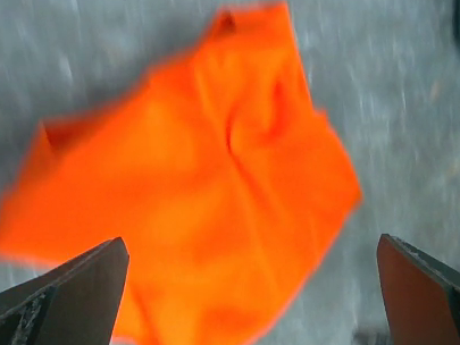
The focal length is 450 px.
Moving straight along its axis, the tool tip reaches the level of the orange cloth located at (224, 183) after 10 centimetres.
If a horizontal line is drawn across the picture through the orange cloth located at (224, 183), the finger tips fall below it.
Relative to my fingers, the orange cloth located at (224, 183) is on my left.
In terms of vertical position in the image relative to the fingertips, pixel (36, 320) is further down.
